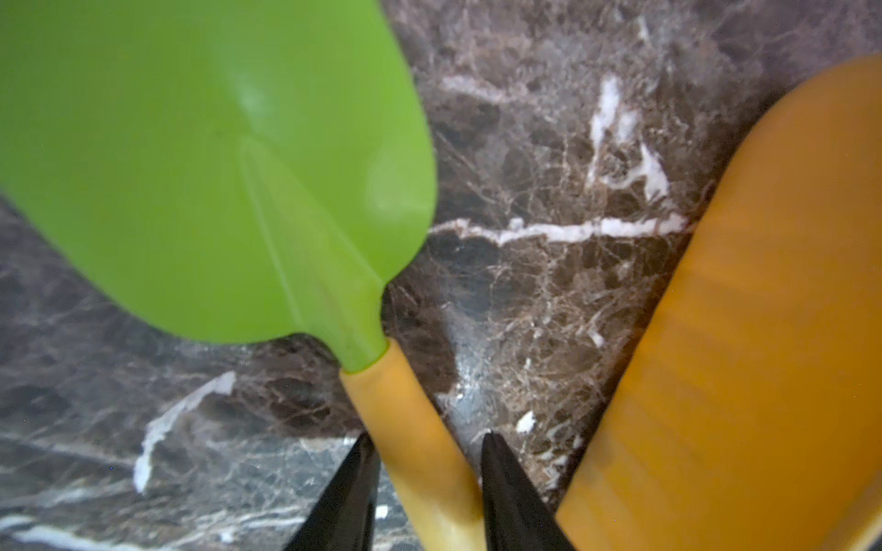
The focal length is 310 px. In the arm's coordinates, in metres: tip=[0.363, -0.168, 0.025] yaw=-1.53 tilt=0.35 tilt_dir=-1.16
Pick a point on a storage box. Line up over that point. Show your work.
Storage box: at (744, 334)
Where the gripper would land: (430, 449)
Offset right in the image ≈ 0.085 m
Offset up in the image ≈ 0.036 m
Image right, in the arm's axes = (cos(yaw), sin(yaw)) = (cos(-1.53), sin(-1.53)) = (0.041, -0.999)
Image up, in the arm's axes = (-sin(yaw), cos(yaw)) = (0.999, 0.041)
Move = offset right · image right + offset up · image up = 0.085 · (0.041, -0.999) + 0.036 · (0.999, 0.041) = (0.039, -0.083) m
New position = tip + move = (0.363, -0.168) + (0.039, -0.083) = (0.402, -0.251) m
Distance to move = √(0.039² + (-0.083)²) = 0.092 m
Lined up already (within 0.02 m)? 0.092 ≥ 0.02, so no
